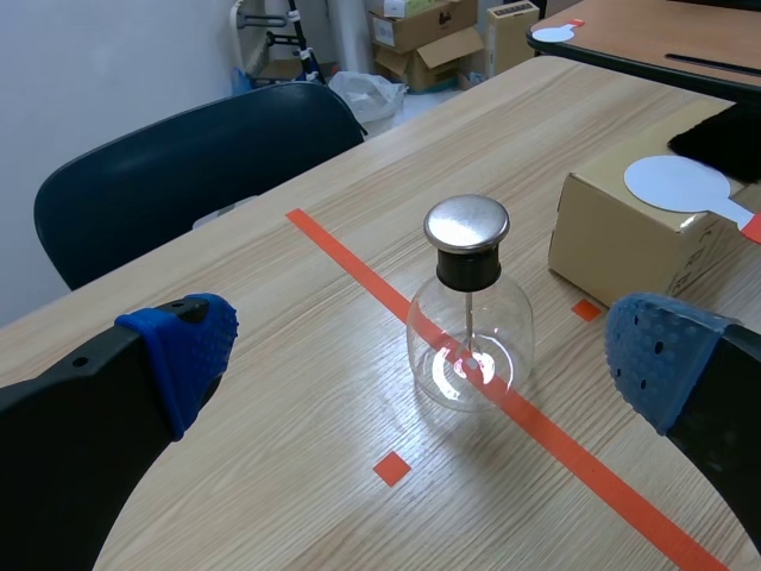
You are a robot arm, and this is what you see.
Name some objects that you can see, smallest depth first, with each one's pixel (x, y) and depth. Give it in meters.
clear glass pump bottle: [470, 336], 0.306 m
white round paddle: [678, 183], 0.345 m
beige cardboard box: [609, 243], 0.367 m
dark blue chair: [131, 195], 0.563 m
white round paddle: [564, 32], 0.791 m
beige cardboard box: [507, 46], 1.826 m
white plastic bag: [370, 98], 2.041 m
beige cardboard box: [398, 36], 2.043 m
beige cardboard box: [432, 64], 2.063 m
beige cardboard box: [290, 68], 2.106 m

